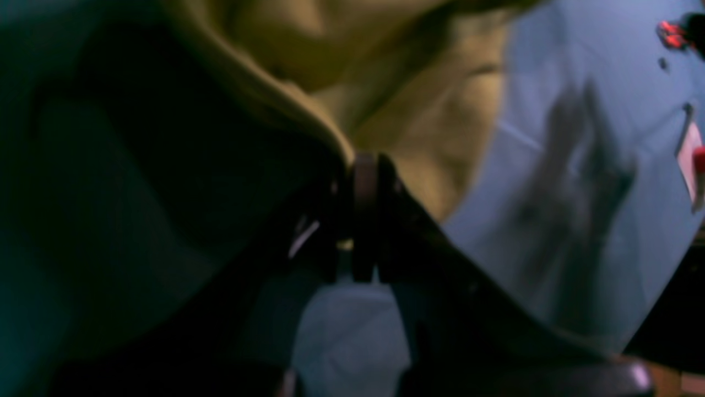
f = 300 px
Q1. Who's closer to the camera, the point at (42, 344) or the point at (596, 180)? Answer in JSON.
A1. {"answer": "point at (42, 344)"}

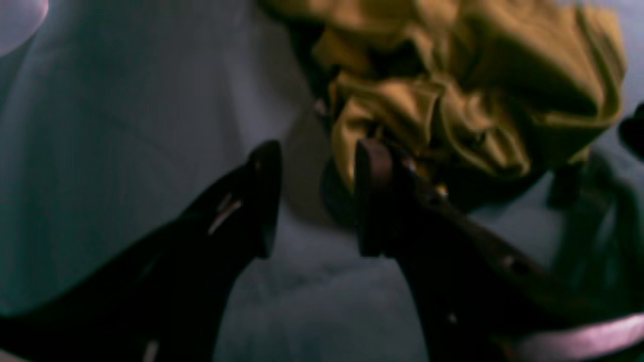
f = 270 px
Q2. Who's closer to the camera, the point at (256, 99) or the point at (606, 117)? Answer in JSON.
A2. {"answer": "point at (606, 117)"}

